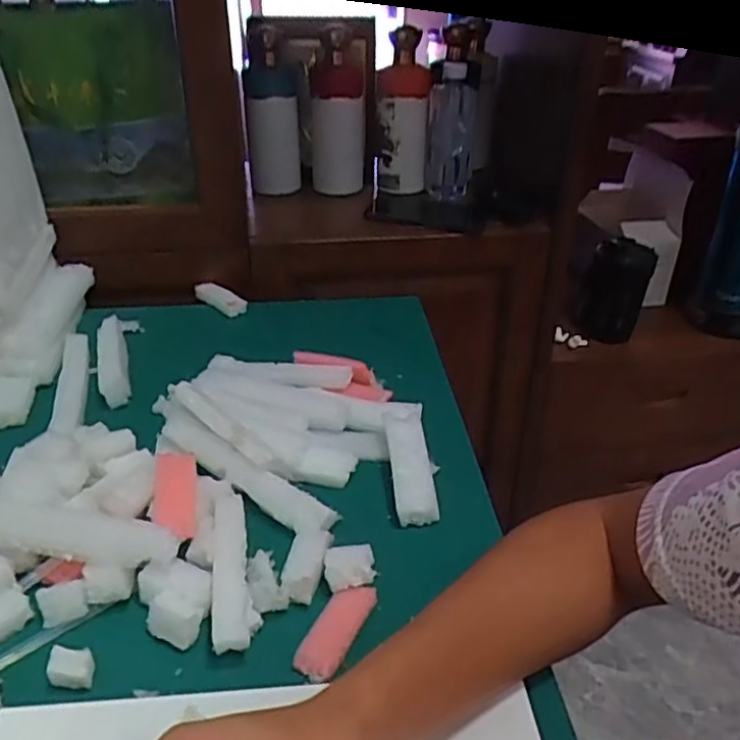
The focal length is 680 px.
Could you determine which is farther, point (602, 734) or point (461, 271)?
point (602, 734)

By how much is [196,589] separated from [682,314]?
0.910 m

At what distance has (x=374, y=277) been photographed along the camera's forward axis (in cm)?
89.1

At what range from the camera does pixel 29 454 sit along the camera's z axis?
20.87 inches

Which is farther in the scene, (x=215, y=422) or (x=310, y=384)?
(x=310, y=384)

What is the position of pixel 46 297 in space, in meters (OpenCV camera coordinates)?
(-0.337, -0.076, 0.709)

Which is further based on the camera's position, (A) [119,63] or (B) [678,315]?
(B) [678,315]

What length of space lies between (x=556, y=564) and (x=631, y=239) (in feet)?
2.291

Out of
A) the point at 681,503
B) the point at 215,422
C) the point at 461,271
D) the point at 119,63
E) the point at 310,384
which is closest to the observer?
the point at 681,503

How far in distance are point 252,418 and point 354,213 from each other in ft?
1.291

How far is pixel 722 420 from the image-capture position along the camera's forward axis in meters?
1.066

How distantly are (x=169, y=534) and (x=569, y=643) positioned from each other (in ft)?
0.869

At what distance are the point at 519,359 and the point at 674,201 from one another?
0.328m

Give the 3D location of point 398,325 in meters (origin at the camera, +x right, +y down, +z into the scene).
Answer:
(0.033, -0.052, 0.805)

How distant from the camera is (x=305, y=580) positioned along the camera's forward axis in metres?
0.446

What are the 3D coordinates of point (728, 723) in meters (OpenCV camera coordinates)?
(0.571, 0.563, 1.085)

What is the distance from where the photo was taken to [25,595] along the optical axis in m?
0.440

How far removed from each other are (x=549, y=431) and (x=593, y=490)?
162 mm

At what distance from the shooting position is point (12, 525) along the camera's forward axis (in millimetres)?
452

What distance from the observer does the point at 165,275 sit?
892mm

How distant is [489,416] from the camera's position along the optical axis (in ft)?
3.529

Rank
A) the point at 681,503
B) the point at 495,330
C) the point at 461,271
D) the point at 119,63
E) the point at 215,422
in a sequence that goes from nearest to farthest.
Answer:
1. the point at 681,503
2. the point at 215,422
3. the point at 119,63
4. the point at 461,271
5. the point at 495,330

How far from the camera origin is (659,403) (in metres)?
1.036
